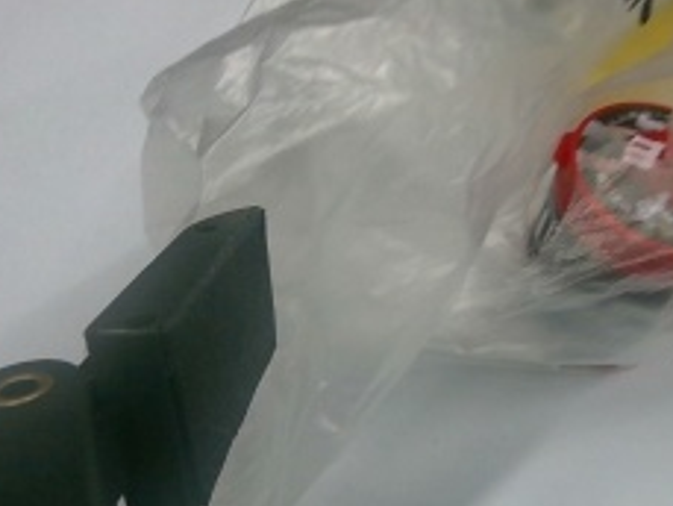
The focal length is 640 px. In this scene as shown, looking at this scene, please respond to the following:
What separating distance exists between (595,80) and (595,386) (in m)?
0.11

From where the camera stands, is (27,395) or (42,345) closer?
(27,395)

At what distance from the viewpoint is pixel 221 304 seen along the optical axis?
0.09 m

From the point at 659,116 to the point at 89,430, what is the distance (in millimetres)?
195

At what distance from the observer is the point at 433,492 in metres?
0.20

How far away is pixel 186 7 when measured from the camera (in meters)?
0.35

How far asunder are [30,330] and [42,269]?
0.084 ft

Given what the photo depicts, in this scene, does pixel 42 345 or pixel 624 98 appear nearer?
pixel 624 98

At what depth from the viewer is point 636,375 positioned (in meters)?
0.23

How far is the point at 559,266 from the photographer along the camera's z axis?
0.18 metres

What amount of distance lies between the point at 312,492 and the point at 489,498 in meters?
0.06

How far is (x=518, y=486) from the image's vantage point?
8.05 inches

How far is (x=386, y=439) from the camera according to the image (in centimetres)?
21.4

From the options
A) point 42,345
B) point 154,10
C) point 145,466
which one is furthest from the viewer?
point 154,10

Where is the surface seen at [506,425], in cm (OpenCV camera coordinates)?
(6.0, 6.1, 21.7)

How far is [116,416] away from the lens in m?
0.08

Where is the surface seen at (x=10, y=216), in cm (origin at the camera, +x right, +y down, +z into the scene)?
(-12.3, -1.4, 26.7)

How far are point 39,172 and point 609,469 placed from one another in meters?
0.25

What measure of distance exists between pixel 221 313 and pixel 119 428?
0.02m

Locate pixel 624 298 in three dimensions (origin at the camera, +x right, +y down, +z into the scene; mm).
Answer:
(86, 13, 179)

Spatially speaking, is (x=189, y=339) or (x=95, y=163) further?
(x=95, y=163)

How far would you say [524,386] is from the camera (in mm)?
226

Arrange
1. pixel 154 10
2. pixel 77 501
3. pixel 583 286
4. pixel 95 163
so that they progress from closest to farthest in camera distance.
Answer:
pixel 77 501, pixel 583 286, pixel 95 163, pixel 154 10
